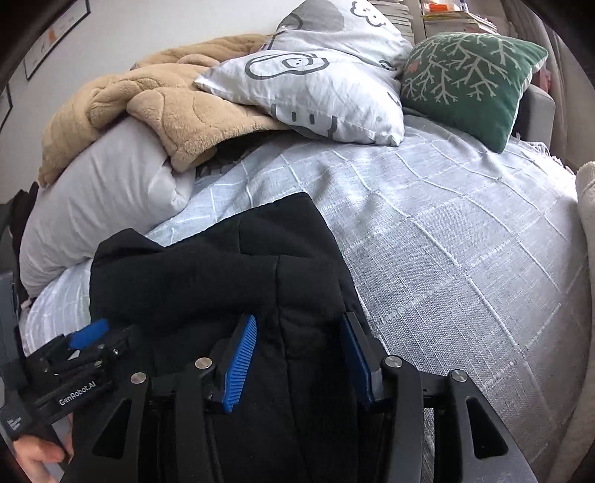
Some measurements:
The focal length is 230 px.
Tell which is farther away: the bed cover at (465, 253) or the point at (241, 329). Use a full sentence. Out of the bed cover at (465, 253) and the point at (241, 329), the one further from the camera is the bed cover at (465, 253).
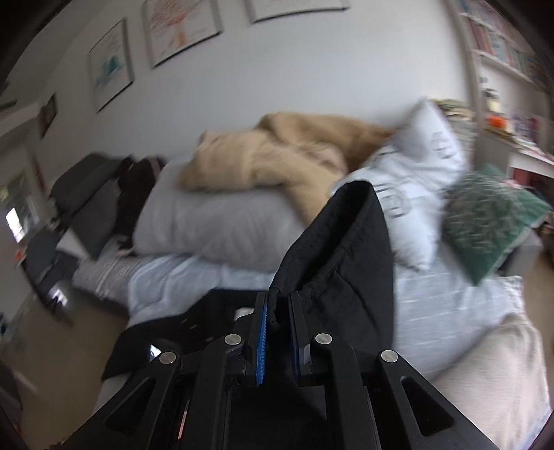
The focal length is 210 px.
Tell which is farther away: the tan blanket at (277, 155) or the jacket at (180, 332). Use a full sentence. Out of the tan blanket at (277, 155) and the jacket at (180, 332), the one further from the camera is the tan blanket.
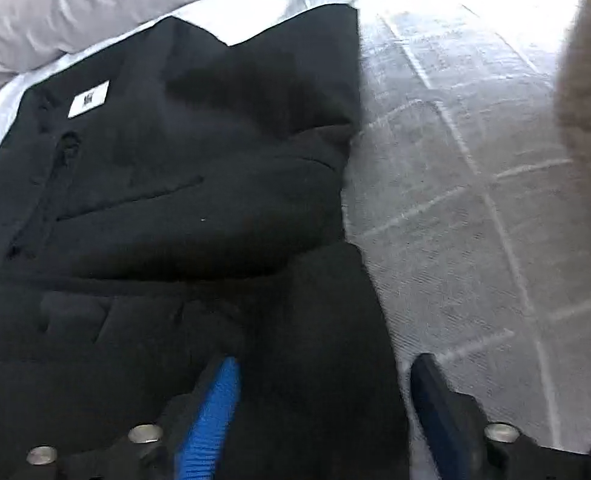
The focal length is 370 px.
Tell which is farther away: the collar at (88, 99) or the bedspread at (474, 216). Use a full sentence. Out of the collar at (88, 99) and the bedspread at (474, 216), the one further from the camera is the collar.
